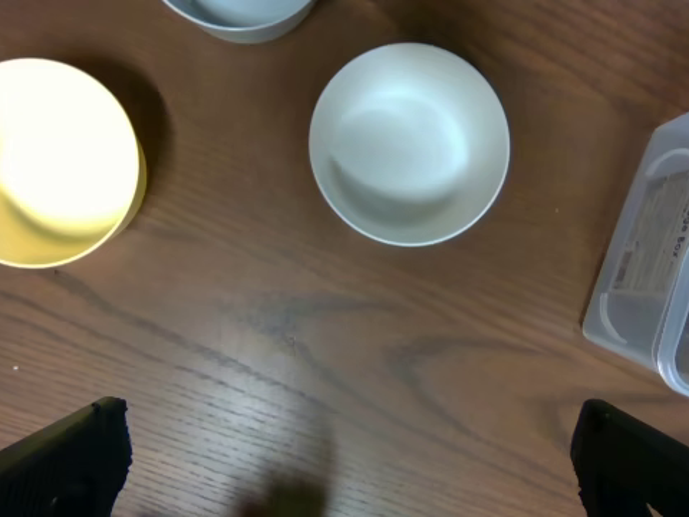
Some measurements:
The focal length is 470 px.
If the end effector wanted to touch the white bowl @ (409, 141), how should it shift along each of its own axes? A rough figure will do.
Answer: 4 cm right, 1 cm up, 25 cm forward
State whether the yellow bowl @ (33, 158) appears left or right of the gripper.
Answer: left
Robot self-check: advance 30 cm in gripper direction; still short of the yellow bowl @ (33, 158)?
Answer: no
